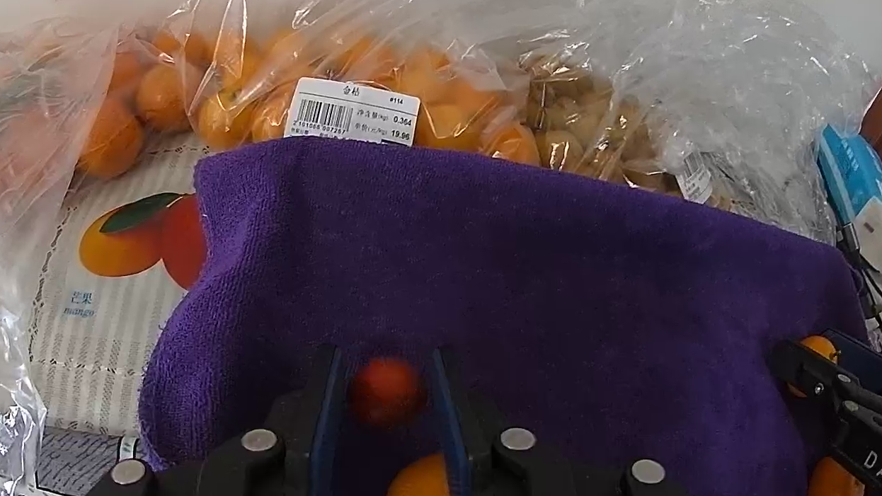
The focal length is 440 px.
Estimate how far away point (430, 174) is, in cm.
15.5
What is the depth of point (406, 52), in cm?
18.3
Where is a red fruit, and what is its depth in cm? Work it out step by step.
Location: (386, 390)
Endpoints: (386, 427), (389, 357)
Span in pixels = sqrt((389 - 386)^2 + (427 - 357)^2) = 70 px
Physical span ≈ 2.1 cm
Depth = focal length * physical span / span in pixels = 440 * 2.1 / 70 = 13.2 cm
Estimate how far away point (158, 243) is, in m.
0.172
